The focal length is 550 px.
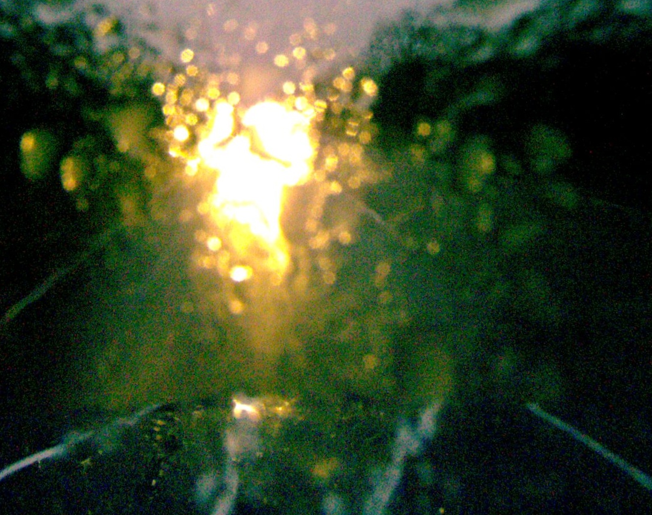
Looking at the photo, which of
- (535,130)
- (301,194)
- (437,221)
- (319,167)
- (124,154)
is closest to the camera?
(437,221)

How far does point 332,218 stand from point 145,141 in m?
27.4

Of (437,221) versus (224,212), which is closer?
(437,221)

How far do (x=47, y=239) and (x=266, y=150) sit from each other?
18.5 meters

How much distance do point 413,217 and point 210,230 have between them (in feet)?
10.8

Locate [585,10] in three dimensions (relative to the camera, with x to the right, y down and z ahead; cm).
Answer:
(937, -885, 1987)

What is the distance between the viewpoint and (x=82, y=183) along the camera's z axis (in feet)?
49.4

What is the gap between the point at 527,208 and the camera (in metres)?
9.93

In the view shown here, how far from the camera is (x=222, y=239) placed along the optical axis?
7703 mm

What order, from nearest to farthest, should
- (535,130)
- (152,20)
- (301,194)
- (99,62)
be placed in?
(301,194)
(535,130)
(99,62)
(152,20)

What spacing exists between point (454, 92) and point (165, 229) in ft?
80.4

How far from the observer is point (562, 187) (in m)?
12.6

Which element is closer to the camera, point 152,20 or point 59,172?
point 59,172

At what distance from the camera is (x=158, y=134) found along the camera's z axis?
3876 cm

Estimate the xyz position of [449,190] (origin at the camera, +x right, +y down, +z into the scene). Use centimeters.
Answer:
(259, -145, 1222)

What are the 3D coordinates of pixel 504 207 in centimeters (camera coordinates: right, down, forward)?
(299, -88, 997)

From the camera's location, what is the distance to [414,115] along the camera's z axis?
115ft

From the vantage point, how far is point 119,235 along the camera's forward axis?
8.14 meters

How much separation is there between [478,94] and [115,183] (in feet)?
58.0

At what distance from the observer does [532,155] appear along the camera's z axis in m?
19.0

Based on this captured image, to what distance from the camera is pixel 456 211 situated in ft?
31.8

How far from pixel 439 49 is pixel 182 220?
90.1ft

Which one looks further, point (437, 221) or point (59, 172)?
point (59, 172)
